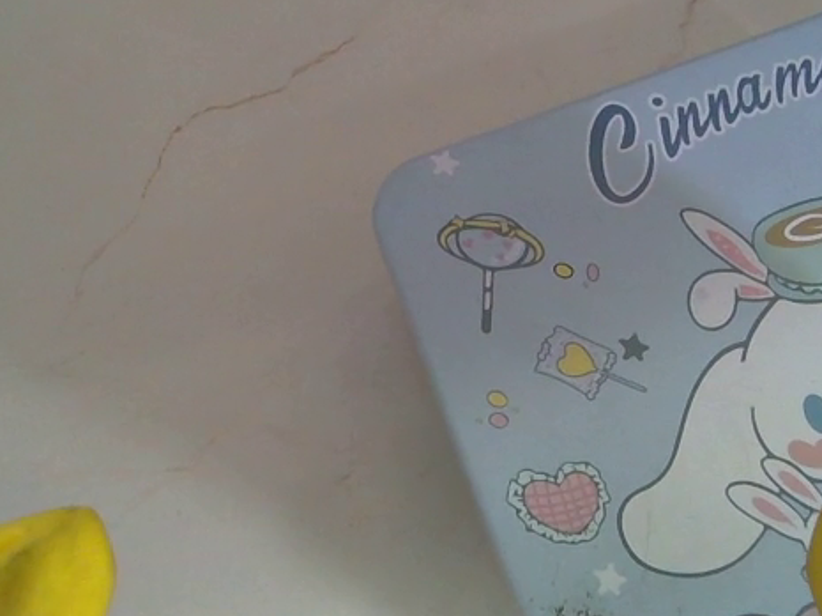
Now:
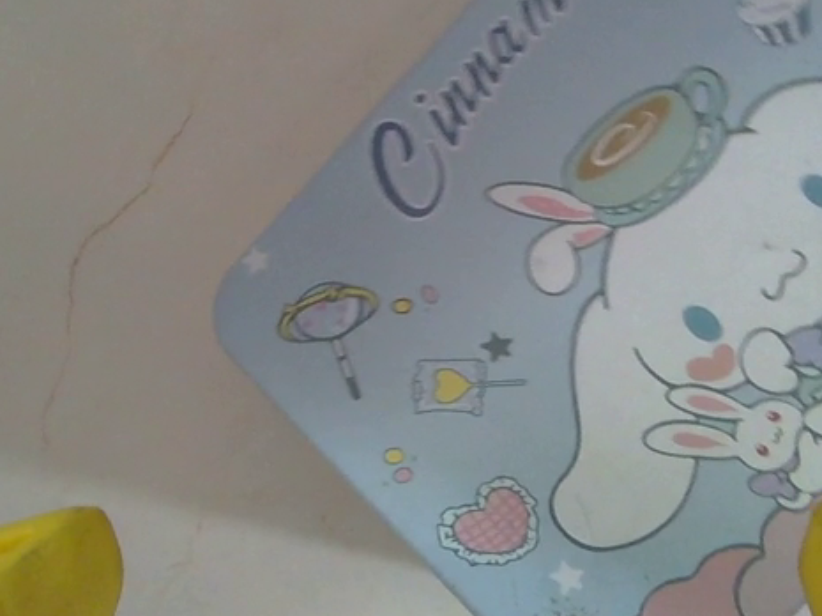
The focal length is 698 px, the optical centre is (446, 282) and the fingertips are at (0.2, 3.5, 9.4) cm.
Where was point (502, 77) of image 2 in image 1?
[737, 121]
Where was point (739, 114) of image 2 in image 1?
out of view
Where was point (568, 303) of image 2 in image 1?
[711, 340]
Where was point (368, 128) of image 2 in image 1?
[599, 102]
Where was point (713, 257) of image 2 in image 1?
out of view
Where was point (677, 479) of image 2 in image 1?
[742, 536]
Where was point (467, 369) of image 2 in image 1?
[598, 354]
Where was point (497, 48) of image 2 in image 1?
[742, 95]
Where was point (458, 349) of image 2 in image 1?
[598, 333]
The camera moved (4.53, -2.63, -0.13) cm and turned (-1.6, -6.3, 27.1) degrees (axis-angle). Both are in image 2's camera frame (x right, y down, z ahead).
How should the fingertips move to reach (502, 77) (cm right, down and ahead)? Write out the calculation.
Match in image 1: (737, 121)
Lens distortion: small
Corrected for the turn = (737, 121) rotated by (1.6, 6.3, -27.1) degrees = (713, -47)
Parallax in x = 713 − 502 = 211 px
Pixels from centre = 713 − 446 = 267 px
Depth = (focal length × move right − pixels from centre × move ahead) ÷ parallax = (698 × 4.53 − 267 × (-0.13)) ÷ 211 = (3161.94 − (-34.71)) ÷ 211 = 3196.65 ÷ 211 = 15.2 cm
Right of the camera = (x − centre x) × depth ÷ focal length = (502 − 446) × 15.2 ÷ 698 = 1.2 cm
Down from the camera = (y − centre y) × depth ÷ focal length = (77 − 282) × 15.2 ÷ 698 = -4.5 cm
Offset = (right, down, depth) − fingertips = (1.2, -4.5, 15.2) − (0.2, 3.5, 9.4) = (1.0, -8.0, 5.8) cm
If I closed now, would that point be between the fingertips? no
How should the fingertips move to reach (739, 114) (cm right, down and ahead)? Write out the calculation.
Match in image 1: out of view, so can't triangulate
Depth ≈ 14.0 cm
Right of the camera = (x − centre x) × depth ÷ focal length = (739 − 446) × 14.0 ÷ 698 = 5.9 cm
Down from the camera = (y − centre y) × depth ÷ focal length = (114 − 282) × 14.0 ÷ 698 = -3.4 cm
Offset = (right, down, depth) − fingertips = (5.9, -3.4, 14.0) − (0.2, 3.5, 9.4) = (5.7, -6.9, 4.6) cm
If I closed now, would that point be between the fingertips? no
